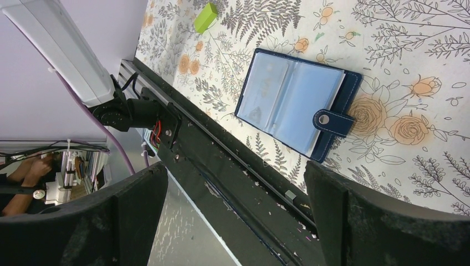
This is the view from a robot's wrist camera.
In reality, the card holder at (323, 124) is 98 mm wide.
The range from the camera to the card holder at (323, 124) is 239 mm.
